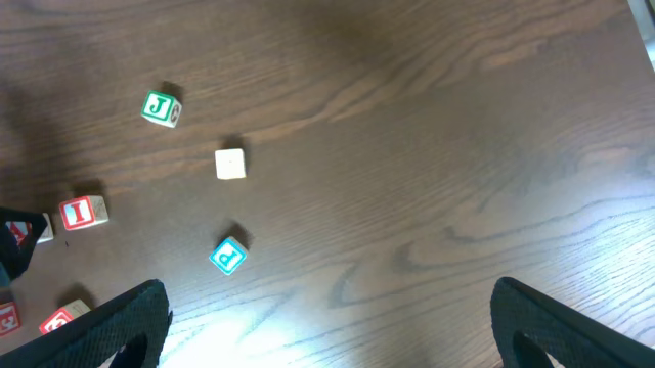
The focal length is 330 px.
<question>Relative to the photo, should the cube seen at (x=228, y=256) be pushed down or up so it arrives at the block seen at (x=162, y=107)?</question>
<answer>Up.</answer>
<question>From the camera's view, does the cube seen at (x=228, y=256) sit left or right of the gripper?</question>
<answer>Left.</answer>
<question>Name the horizontal side of the block seen at (x=162, y=107), as seen in the picture, where the gripper is.</question>
<answer>Right.</answer>
<question>If the gripper moves 0.1 metres forward, will its fingertips undershoot the cube seen at (x=228, y=256)? Write 1 for yes and 0 for no.</question>
<answer>1</answer>
